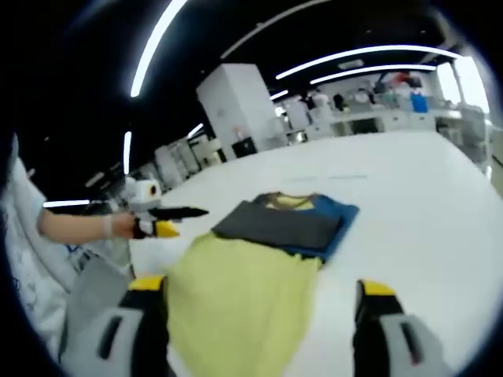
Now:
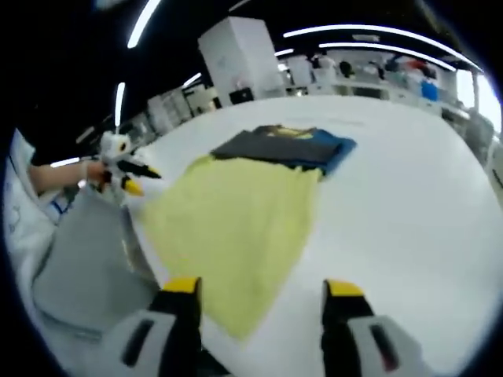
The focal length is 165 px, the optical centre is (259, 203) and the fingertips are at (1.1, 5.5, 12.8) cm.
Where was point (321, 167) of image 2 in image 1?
[320, 255]
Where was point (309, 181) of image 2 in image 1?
[308, 273]
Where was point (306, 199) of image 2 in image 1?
[305, 296]
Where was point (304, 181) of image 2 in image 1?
[303, 274]
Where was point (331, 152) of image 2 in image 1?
[330, 233]
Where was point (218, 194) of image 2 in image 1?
[220, 286]
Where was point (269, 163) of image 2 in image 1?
[268, 248]
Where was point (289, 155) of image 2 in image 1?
[288, 239]
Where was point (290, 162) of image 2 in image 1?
[289, 248]
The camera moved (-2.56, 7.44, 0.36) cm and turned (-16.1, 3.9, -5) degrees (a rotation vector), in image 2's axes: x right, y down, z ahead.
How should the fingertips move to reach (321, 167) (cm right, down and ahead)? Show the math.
Match in image 1: (320, 255)
Lens distortion: too large to triangulate
Depth by eye ~ 23.6 cm
Right of the camera ~ 9.4 cm
Down from the camera ~ -5.5 cm
From the fingertips = (right, down, depth) - fingertips = (9.4, -5.5, 23.6) - (1.1, 5.5, 12.8) = (8.3, -11.0, 10.8) cm
Is that point where the fingertips would close? no
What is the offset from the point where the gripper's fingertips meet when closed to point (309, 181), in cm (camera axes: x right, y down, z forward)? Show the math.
Match in image 1: (308, 273)
Lens distortion: too large to triangulate
Depth by eye ~ 22.8 cm
Right of the camera ~ 7.2 cm
Down from the camera ~ -3.2 cm
From the fingertips = (right, down, depth) - fingertips = (7.2, -3.2, 22.8) - (1.1, 5.5, 12.8) = (6.1, -8.7, 10.0) cm
Is that point where the fingertips would close? no
